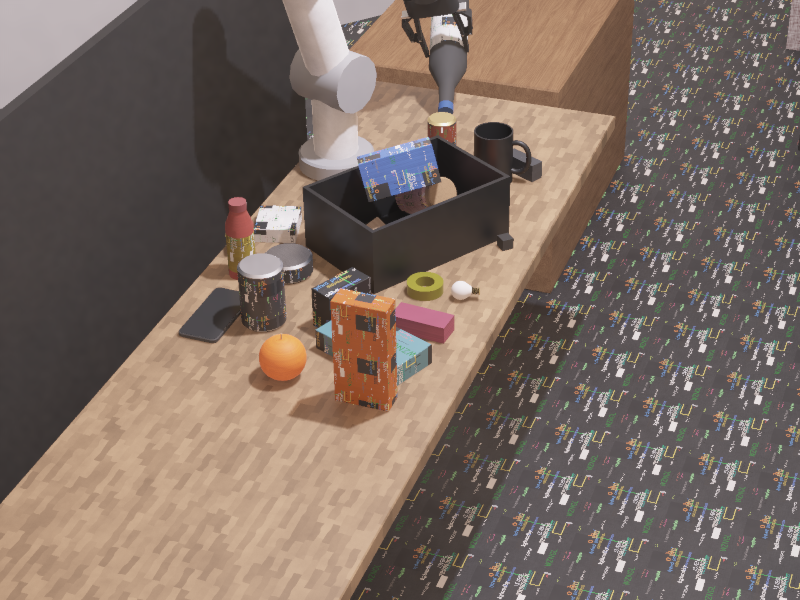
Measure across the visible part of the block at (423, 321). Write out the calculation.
Physical span ≈ 5.0 cm
Edge pixels: (420, 337), (427, 308)
Span in the image = √((427 − 420)² + (337 − 308)²) = 30 px
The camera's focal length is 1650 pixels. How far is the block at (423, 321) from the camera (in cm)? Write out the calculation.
Distance from the camera = focal length × physical span ÷ span in the image = 1650 × 5.0 ÷ 30 = 275.0 cm
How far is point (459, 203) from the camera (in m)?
2.803
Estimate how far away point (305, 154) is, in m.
3.113
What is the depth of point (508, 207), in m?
2.887
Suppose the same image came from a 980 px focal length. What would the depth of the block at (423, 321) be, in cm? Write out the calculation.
Distance from the camera = focal length × physical span ÷ span in the image = 980 × 5.0 ÷ 30 = 163.3 cm
